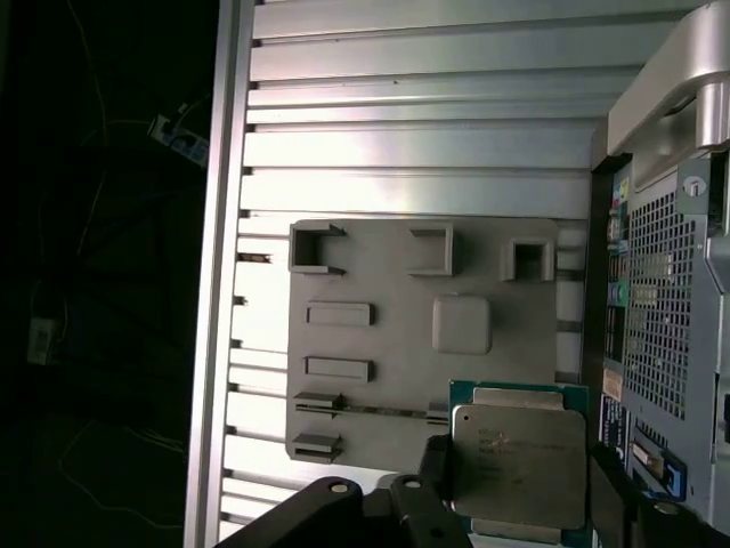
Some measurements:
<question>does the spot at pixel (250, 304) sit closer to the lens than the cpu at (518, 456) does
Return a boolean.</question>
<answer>False</answer>
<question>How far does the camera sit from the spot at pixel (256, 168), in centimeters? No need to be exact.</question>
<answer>39 centimeters</answer>
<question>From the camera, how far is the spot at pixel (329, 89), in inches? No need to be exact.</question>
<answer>15 inches</answer>
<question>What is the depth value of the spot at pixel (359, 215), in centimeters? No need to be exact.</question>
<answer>37 centimeters</answer>
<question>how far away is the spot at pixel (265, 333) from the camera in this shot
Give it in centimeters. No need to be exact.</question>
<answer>39 centimeters</answer>
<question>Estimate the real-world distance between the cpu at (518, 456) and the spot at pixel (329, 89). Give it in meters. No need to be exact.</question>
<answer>0.33 meters</answer>
